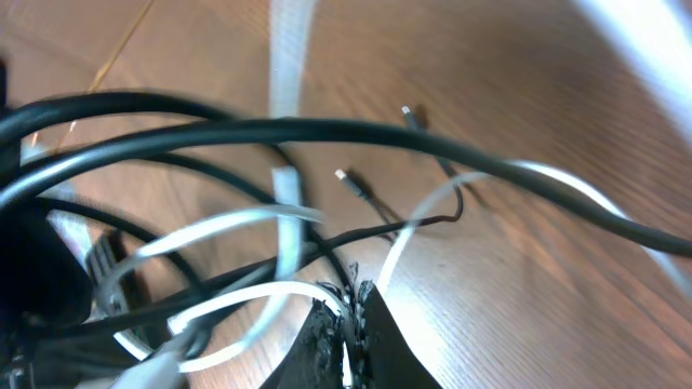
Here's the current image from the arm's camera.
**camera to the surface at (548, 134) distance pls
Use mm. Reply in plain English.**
Roughly 293 millimetres from the viewpoint.

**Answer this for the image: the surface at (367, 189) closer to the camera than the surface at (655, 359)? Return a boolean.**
False

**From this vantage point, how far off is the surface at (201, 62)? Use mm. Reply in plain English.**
Maybe 572 millimetres.

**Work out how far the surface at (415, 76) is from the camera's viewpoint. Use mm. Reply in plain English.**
Its depth is about 369 millimetres.

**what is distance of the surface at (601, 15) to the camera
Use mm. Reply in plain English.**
295 millimetres, roughly.

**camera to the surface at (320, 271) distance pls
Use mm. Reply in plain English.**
About 376 millimetres.

